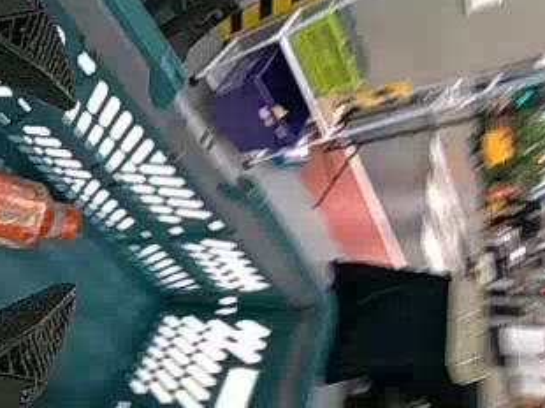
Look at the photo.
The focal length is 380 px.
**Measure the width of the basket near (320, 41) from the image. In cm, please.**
20 cm.

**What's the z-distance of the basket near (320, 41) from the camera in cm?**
159 cm.

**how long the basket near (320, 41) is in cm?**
31 cm.

